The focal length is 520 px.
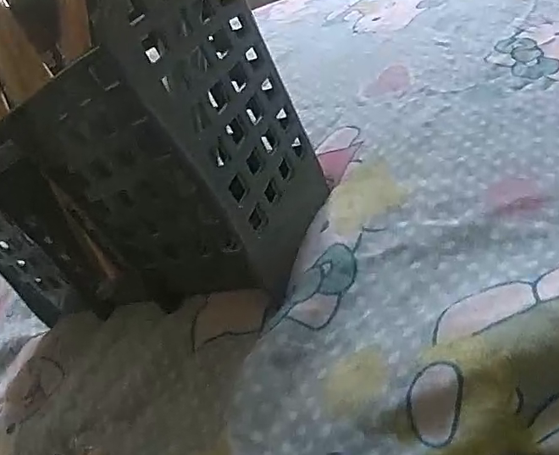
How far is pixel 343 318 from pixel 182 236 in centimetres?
6.6

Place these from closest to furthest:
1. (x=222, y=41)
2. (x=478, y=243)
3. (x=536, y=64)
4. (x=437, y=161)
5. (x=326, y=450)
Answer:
(x=326, y=450), (x=478, y=243), (x=222, y=41), (x=437, y=161), (x=536, y=64)

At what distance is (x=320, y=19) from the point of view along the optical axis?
1.392ft

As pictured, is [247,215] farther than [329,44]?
No

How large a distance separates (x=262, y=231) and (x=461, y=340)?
0.08 meters

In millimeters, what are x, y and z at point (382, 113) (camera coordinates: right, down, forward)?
(47, -57, 248)

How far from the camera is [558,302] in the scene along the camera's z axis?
116 mm

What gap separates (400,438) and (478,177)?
102 millimetres

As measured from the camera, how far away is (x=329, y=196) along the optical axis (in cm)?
21.8

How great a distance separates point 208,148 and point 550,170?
0.12 m

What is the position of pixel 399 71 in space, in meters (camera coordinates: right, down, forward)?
(0.061, -0.088, 0.276)

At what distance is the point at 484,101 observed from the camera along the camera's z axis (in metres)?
0.21

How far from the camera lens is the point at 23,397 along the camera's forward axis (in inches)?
9.44

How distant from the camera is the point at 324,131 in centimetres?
26.1

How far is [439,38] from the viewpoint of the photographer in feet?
0.95

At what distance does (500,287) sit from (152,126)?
11.0cm

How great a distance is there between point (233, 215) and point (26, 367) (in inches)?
6.80

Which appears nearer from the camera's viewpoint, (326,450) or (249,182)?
(326,450)

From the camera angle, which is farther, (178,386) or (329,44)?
(329,44)

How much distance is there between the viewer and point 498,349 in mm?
117

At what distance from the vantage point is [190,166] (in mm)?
157

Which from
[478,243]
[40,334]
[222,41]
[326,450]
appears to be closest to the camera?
[326,450]

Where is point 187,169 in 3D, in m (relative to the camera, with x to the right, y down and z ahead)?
(-0.029, -0.018, 0.158)
